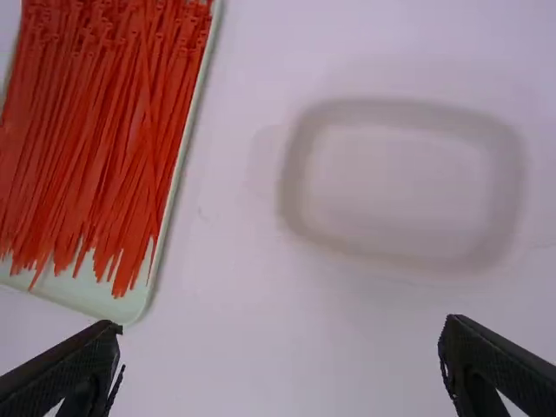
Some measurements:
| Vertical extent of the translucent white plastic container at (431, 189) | 3.3 cm |
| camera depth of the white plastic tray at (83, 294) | 36.4 cm |
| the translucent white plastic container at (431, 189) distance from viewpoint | 29.0 cm |
